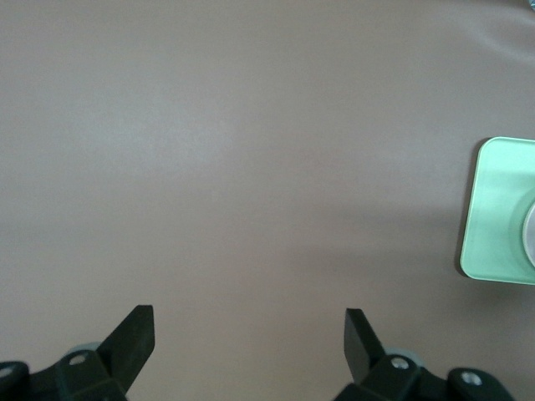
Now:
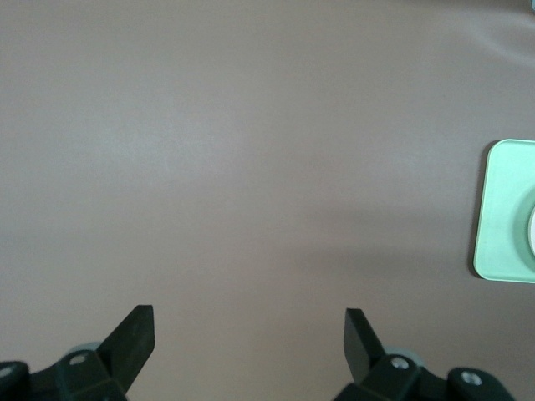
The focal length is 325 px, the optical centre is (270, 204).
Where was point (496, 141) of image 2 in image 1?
[488, 139]
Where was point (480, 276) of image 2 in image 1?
[467, 276]
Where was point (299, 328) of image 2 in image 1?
[283, 322]
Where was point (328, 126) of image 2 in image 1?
[317, 118]
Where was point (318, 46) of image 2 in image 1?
[310, 36]
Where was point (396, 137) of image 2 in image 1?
[386, 131]
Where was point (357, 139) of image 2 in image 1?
[346, 133]
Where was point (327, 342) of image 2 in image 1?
[310, 337]
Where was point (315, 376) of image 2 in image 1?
[298, 370]
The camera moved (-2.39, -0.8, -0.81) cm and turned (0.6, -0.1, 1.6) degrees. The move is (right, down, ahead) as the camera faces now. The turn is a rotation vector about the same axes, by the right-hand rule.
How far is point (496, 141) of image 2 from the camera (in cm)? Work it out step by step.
In image 1: (488, 139)
Lens distortion: small
With the camera's turn undone = (488, 139) rotated by (-0.6, 0.1, -1.6) degrees = (487, 136)
Disparity in x = 487 - 496 = -9 px, too small to triangulate
Depth by eye ~ 59.8 cm
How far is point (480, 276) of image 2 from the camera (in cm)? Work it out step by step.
In image 1: (467, 276)
Lens distortion: small
With the camera's turn undone = (467, 276) rotated by (-0.6, 0.1, -1.6) degrees = (470, 274)
Disparity in x = 470 - 480 = -10 px
Pixels from centre = 470 - 270 = 200 px
Depth = (focal length * move right - pixels from centre * move ahead) / disparity = (325 * (-2.39) - 200 * (-0.81)) / (-10) = (-776.75 - (-162)) / (-10) = -614.75 / (-10) = 61.5 cm
